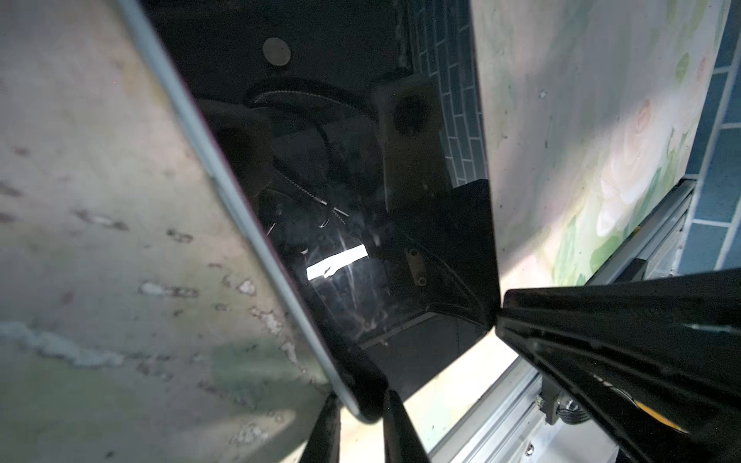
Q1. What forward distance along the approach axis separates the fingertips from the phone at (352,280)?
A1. ~0.011 m

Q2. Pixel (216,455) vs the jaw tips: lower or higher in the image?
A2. lower

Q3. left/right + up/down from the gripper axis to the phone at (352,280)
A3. 0.002 m to the left / 0.042 m up

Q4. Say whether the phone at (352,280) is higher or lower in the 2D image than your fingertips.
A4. higher

